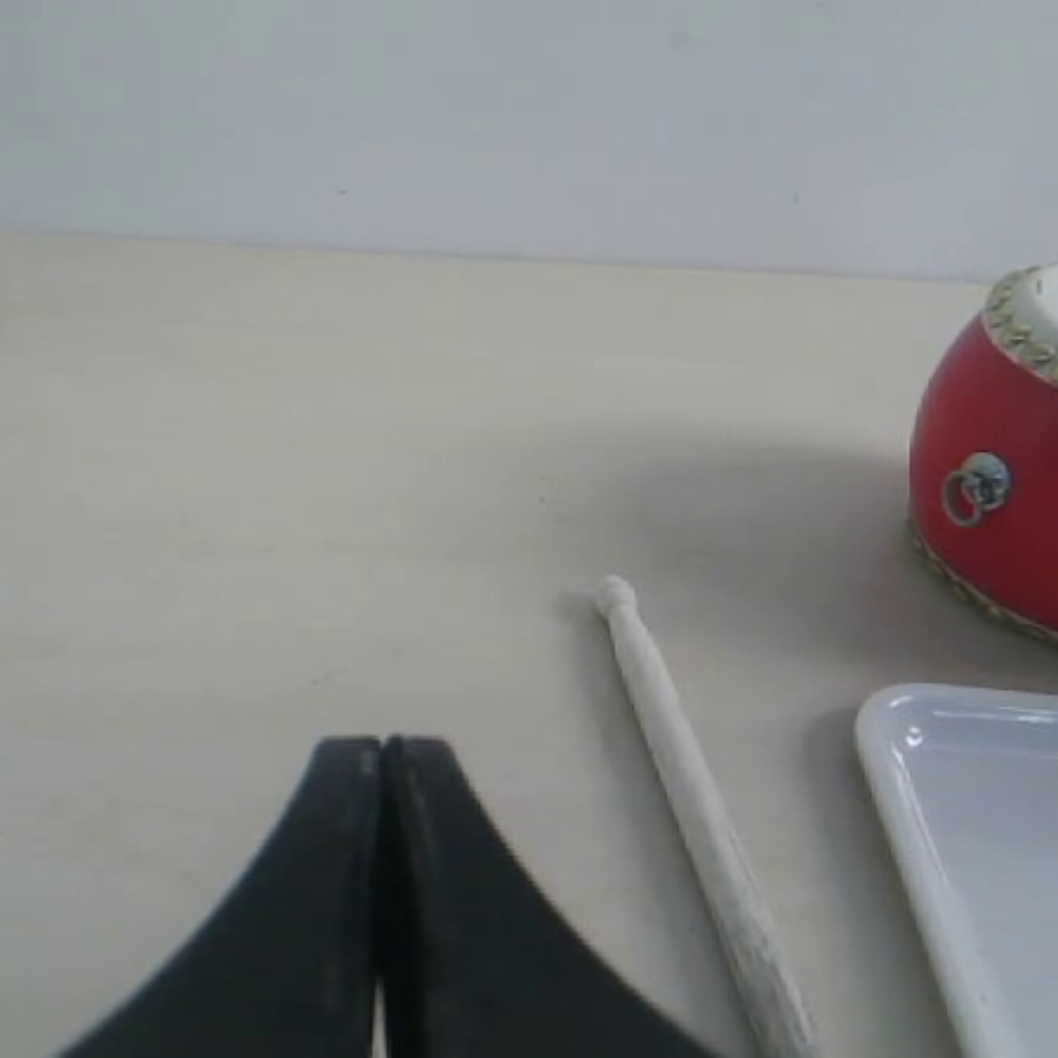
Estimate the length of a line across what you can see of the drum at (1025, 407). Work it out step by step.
Real size ≈ 12.9 cm
Edges: (1025, 272), (1025, 625)
Size in the image = 625 - 272 = 353 px
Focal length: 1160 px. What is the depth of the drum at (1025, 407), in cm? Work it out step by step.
Depth = focal length · real size / size in the image = 1160 · 12.9 / 353 = 42.4 cm
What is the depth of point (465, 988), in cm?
7.3
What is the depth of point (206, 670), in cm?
38.8
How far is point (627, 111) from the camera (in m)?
0.656
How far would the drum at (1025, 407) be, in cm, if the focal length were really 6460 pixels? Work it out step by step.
Depth = focal length · real size / size in the image = 6460 · 12.9 / 353 = 236.1 cm
